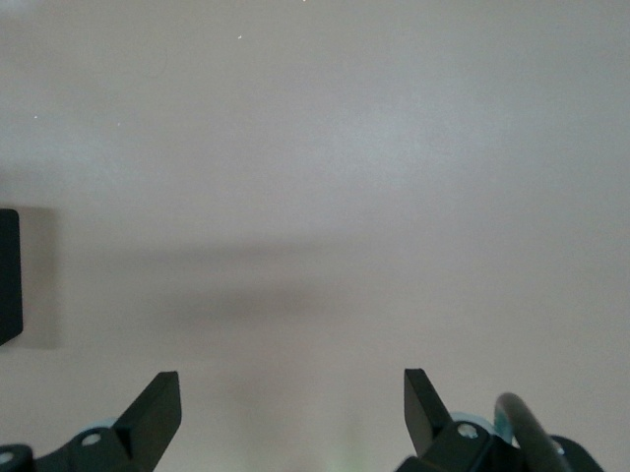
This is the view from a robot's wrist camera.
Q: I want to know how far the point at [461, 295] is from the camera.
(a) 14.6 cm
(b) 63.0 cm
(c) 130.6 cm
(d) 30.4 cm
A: (b) 63.0 cm
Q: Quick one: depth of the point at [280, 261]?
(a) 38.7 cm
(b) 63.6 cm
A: (b) 63.6 cm
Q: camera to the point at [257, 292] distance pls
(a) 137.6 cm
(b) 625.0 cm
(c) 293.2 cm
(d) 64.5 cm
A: (d) 64.5 cm
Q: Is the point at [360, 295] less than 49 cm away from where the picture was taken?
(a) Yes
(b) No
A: (b) No
